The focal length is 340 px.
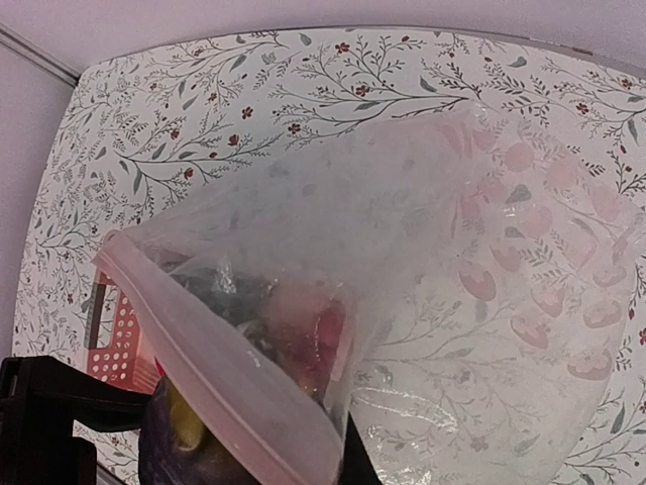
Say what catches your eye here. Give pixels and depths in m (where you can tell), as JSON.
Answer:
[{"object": "table", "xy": [313, 86], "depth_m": 0.388}, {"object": "zipper strip", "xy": [222, 374]}]

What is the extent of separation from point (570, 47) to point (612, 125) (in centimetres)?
11.9

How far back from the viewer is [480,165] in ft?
0.990

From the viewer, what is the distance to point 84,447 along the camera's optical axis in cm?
13.5

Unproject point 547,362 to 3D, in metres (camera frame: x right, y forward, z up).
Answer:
(0.206, 0.259, -0.112)

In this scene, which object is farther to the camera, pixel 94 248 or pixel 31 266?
pixel 31 266

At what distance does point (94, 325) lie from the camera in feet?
1.066

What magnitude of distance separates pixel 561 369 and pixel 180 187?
0.480m

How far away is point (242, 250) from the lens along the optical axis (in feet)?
1.086

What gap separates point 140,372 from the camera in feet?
1.253

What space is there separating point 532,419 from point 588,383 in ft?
0.221

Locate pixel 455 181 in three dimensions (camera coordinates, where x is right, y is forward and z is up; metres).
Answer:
(0.123, 0.305, 0.056)

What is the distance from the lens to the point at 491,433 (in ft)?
0.857

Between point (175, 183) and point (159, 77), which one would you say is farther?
point (159, 77)

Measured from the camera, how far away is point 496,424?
0.261 metres

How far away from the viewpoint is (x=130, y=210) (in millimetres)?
439

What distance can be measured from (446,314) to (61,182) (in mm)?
675

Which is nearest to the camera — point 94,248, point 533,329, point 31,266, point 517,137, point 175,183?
point 533,329
